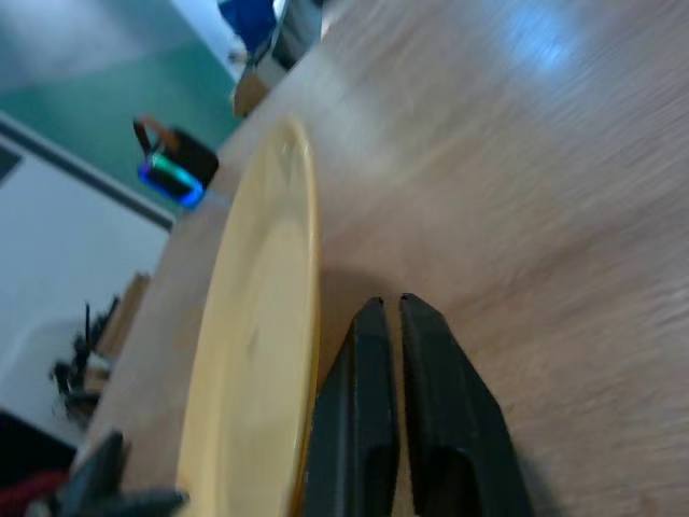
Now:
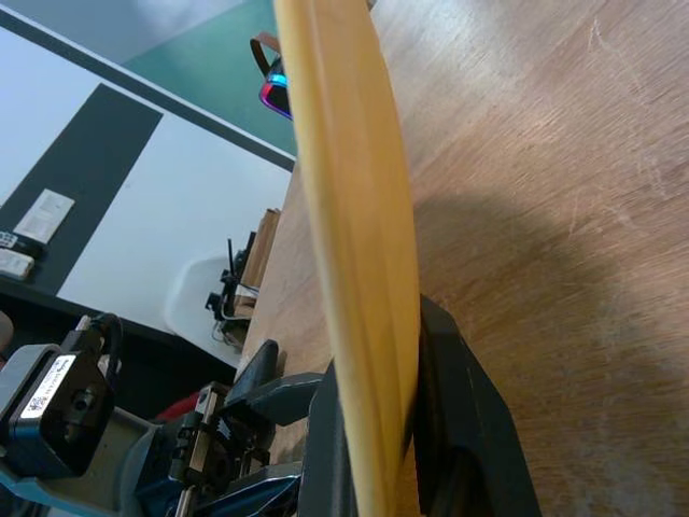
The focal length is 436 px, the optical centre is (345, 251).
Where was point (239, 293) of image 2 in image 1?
[92, 363]
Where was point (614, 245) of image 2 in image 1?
hidden
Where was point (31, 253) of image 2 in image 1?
out of view
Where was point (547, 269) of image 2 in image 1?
hidden
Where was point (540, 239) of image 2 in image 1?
hidden
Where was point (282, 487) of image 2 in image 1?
out of view
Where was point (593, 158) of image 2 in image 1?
hidden
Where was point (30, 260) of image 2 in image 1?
out of view
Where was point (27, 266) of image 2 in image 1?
out of view
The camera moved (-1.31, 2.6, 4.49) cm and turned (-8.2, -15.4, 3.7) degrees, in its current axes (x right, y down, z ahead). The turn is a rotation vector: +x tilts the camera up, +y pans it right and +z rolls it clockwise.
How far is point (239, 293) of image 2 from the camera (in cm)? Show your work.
In image 1: (92, 363)
Lens distortion: small
Without the rotation = (92, 363) rotated by (8.2, 15.4, -3.7) degrees = (239, 301)
Parallax in y = 301 - 293 = 8 px, too small to triangulate
Depth: about 101.0 cm
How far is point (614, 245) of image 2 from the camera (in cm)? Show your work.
In image 1: hidden, so can't triangulate
Depth: about 12.5 cm
